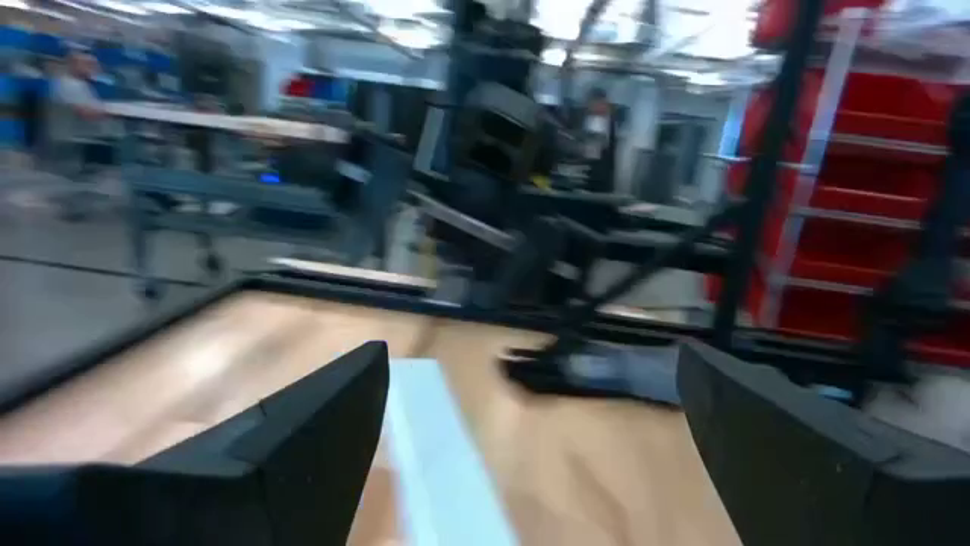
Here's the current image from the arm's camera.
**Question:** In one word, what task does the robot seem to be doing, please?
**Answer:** Manipulation

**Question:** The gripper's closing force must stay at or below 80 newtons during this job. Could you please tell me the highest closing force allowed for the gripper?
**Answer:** 80 newtons

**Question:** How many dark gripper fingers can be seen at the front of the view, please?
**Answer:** Two fingers

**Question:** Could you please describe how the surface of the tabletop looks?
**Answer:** It is light brown with some blurry darker streaks.

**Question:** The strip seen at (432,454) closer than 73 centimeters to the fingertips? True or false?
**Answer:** True

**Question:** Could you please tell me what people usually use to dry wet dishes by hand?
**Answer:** A tea towel

